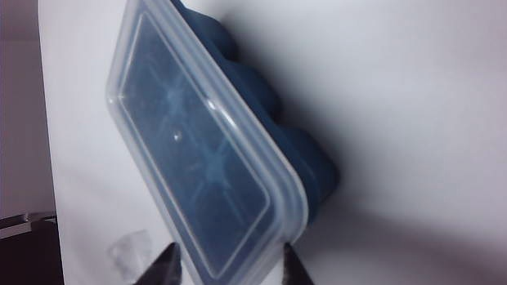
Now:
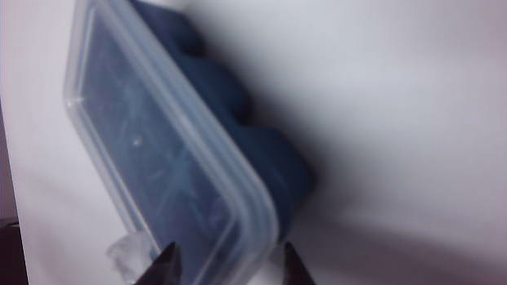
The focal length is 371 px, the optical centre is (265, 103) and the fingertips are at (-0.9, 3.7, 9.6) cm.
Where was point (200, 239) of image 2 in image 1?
[233, 225]
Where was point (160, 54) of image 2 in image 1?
[203, 58]
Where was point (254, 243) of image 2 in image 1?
[287, 226]
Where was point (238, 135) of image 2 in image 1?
[273, 131]
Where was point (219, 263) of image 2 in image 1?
[252, 245]
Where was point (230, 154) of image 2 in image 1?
[265, 149]
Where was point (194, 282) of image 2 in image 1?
[225, 264]
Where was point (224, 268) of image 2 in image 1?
[257, 249]
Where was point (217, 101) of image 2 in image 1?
[255, 101]
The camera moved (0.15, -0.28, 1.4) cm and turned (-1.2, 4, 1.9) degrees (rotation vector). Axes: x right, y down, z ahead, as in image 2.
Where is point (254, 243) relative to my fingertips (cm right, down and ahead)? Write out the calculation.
In image 1: (287, 226)
Lens distortion: small
With the camera's turn undone = (287, 226) rotated by (1.2, -4, -1.9) degrees = (265, 217)
Parallax in y = 217 − 243 = -26 px
Pixels from centre = 217 − 103 = 114 px
Depth = (focal length × move down − pixels from centre × move ahead) / parallax = (371 × (-0.28) − 114 × 1.4) / (-26) = (-103.88 − 159.6) / (-26) = -263.48 / (-26) = 10.1 cm
Right of the camera = (x − centre x) × depth / focal length = (254 − 265) × 10.1 / 371 = -0.3 cm
Down from the camera = (y − centre y) × depth / focal length = (243 − 103) × 10.1 / 371 = 3.8 cm
From the fingertips = (right, down, depth) − fingertips = (-0.3, 3.8, 10.1) − (-0.9, 3.7, 9.6) = (0.6, 0.1, 0.5) cm
Between the fingers? yes
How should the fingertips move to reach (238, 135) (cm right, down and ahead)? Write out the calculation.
In image 1: (273, 131)
Lens distortion: small
With the camera's turn undone = (273, 131) rotated by (1.2, -4, -1.9) degrees = (248, 123)
Parallax in y = 123 − 135 = -12 px
Pixels from centre = 123 − 103 = 20 px
Depth = (focal length × move down − pixels from centre × move ahead) / parallax = (371 × (-0.28) − 20 × 1.4) / (-12) = (-103.88 − 28) / (-12) = -131.88 / (-12) = 11.0 cm
Right of the camera = (x − centre x) × depth / focal length = (238 − 265) × 11.0 / 371 = -0.8 cm
Down from the camera = (y − centre y) × depth / focal length = (135 − 103) × 11.0 / 371 = 0.9 cm
From the fingertips = (right, down, depth) − fingertips = (-0.8, 0.9, 11.0) − (-0.9, 3.7, 9.6) = (0.1, -2.8, 1.4) cm
Between the fingers? no
